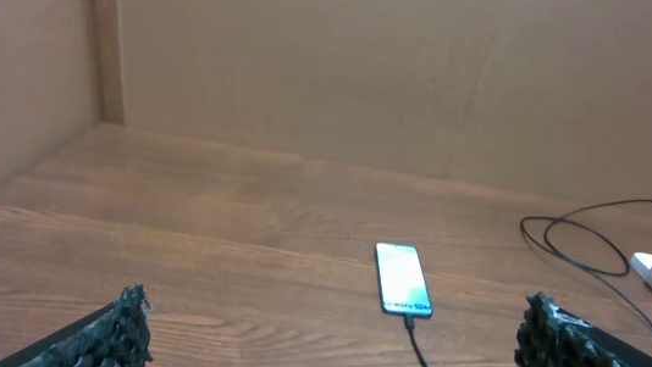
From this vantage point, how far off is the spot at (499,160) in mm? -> 971 mm
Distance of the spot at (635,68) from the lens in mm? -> 847 mm
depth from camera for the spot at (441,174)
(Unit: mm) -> 1000 mm
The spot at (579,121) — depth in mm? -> 913 mm
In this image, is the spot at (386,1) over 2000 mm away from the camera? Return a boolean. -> false
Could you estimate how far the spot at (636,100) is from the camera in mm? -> 880 mm
